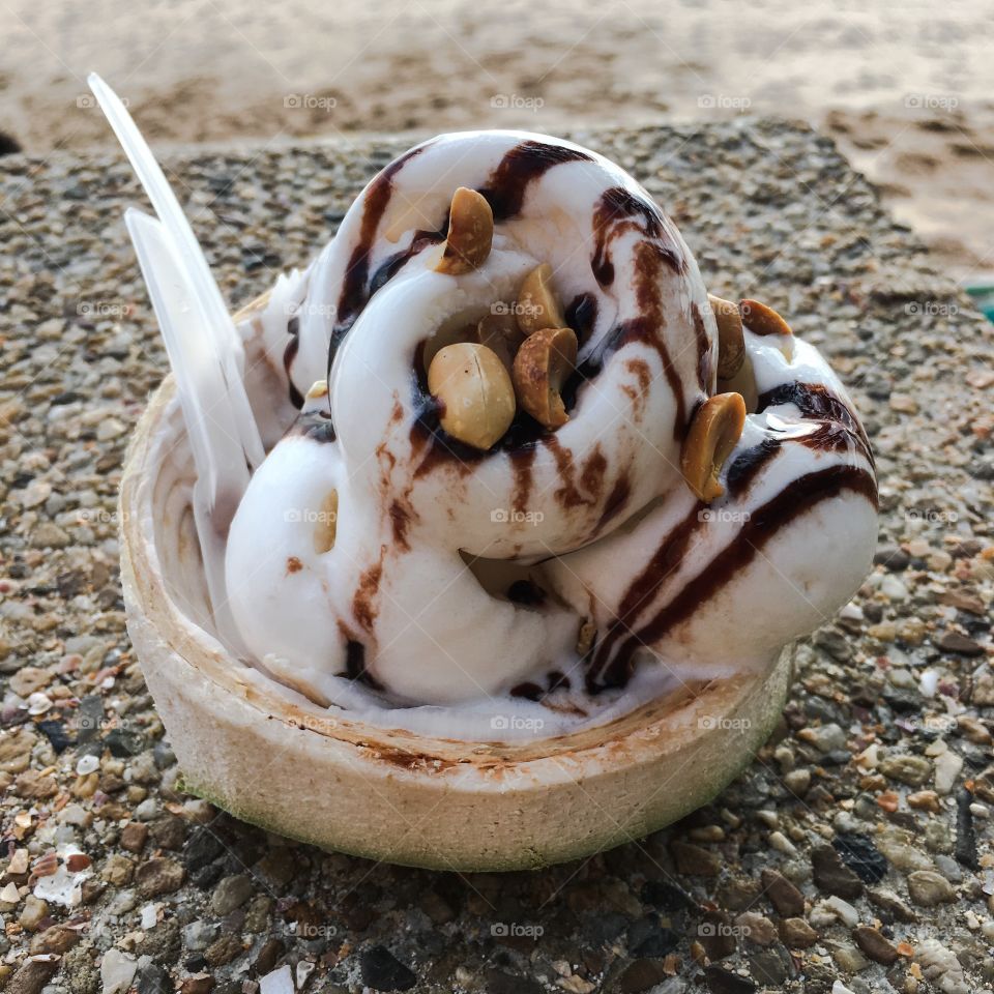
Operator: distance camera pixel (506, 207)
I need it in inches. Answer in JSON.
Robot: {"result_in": 11}
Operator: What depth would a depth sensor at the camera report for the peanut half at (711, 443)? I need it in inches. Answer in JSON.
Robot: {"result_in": 11}
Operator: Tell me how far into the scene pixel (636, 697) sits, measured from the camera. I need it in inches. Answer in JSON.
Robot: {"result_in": 12}
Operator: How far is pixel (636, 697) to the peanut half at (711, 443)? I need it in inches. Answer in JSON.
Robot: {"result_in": 2}
